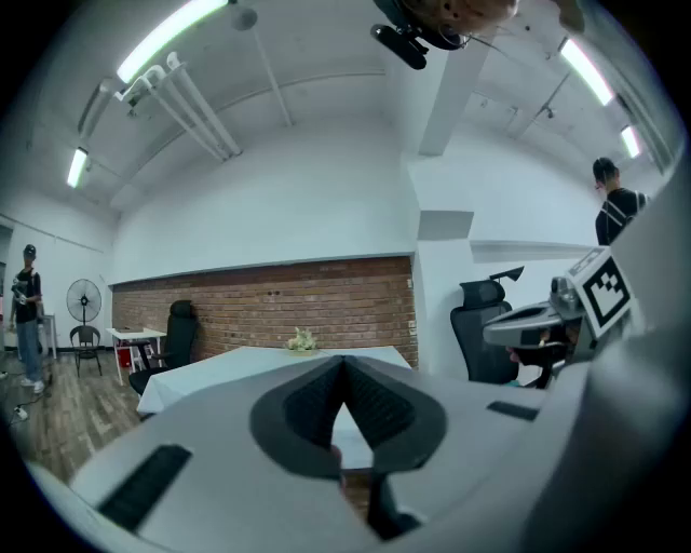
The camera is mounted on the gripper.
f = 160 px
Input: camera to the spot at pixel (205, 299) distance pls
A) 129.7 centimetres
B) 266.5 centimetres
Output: A) 129.7 centimetres
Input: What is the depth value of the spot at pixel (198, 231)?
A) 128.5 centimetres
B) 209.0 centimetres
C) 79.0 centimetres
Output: A) 128.5 centimetres
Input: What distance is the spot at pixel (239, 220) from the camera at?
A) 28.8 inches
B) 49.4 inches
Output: B) 49.4 inches
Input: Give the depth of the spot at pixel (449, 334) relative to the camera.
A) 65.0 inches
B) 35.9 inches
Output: B) 35.9 inches
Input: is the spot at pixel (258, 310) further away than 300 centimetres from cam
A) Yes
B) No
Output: B) No
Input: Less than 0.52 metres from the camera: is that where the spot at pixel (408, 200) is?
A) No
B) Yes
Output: A) No
